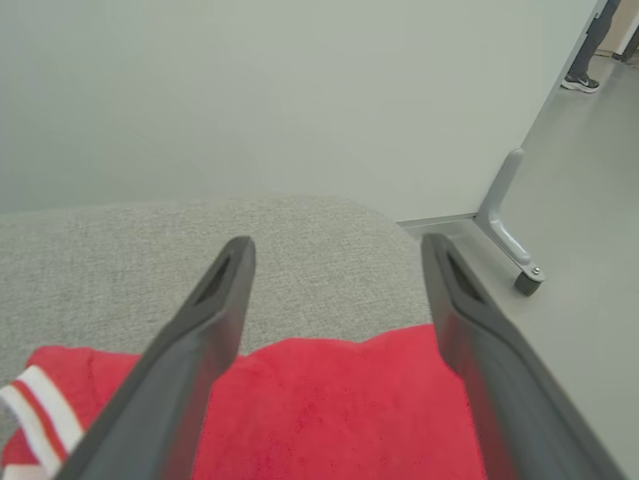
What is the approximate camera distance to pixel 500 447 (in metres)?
0.069

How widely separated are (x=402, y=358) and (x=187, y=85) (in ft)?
1.459

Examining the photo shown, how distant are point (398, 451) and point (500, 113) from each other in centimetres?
74.4

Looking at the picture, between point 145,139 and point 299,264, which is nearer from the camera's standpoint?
point 299,264

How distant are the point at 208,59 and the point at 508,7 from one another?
462mm

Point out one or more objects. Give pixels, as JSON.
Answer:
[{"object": "floor", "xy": [632, 337]}]

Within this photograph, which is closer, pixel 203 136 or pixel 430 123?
pixel 203 136

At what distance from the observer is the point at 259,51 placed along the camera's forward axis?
0.514 meters

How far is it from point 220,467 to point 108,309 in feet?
0.370

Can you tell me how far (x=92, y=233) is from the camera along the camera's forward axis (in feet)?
0.820

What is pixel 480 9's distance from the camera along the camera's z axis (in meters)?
0.604

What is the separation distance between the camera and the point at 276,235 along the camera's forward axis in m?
0.281

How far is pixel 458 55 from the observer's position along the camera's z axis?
639 mm

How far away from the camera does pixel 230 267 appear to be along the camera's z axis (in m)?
0.095

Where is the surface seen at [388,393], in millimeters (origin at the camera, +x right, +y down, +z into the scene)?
(27, 61, 172)

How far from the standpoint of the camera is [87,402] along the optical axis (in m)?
0.135

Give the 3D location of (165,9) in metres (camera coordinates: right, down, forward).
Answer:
(-0.169, -0.253, 0.444)

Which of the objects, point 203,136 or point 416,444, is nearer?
point 416,444
